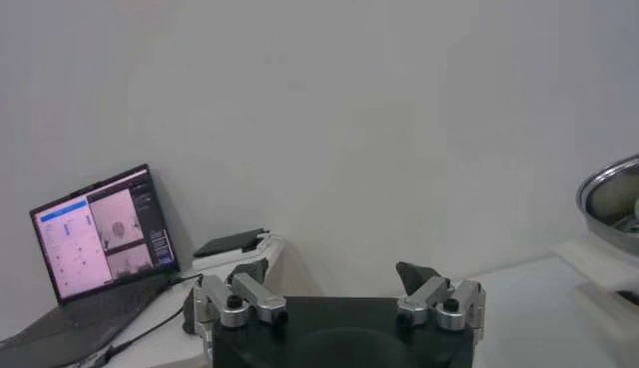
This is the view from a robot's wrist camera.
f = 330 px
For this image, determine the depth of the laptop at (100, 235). Approx. 0.757 meters
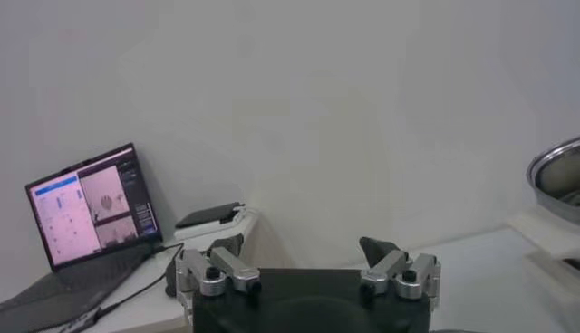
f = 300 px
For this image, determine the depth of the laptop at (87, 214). Approx. 0.756 meters
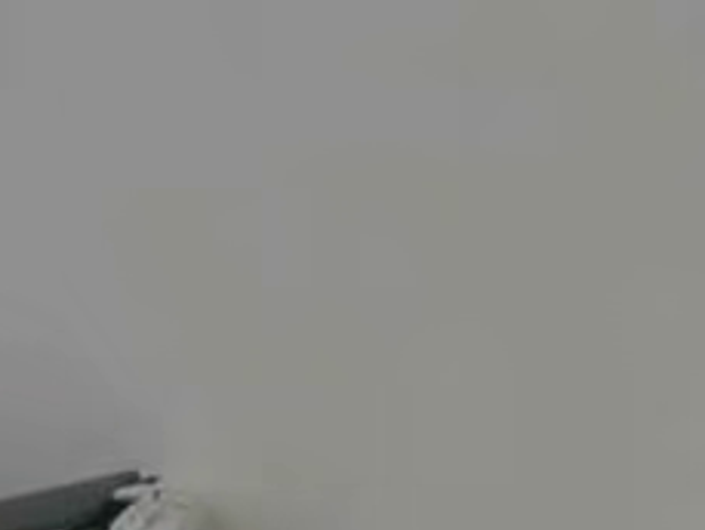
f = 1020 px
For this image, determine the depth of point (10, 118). Approx. 0.709 meters
